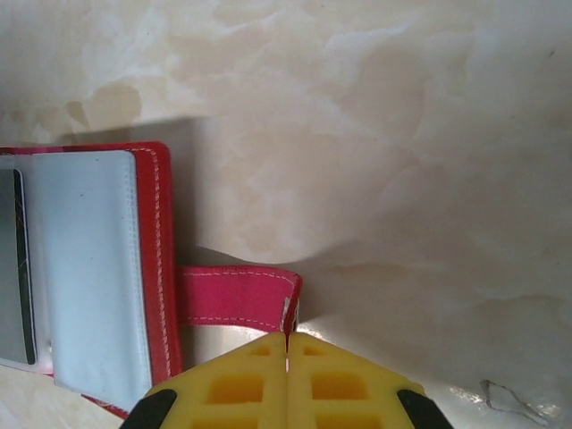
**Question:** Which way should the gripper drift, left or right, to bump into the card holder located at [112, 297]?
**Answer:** Left.

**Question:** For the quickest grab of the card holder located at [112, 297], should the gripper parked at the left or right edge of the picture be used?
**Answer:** Left.

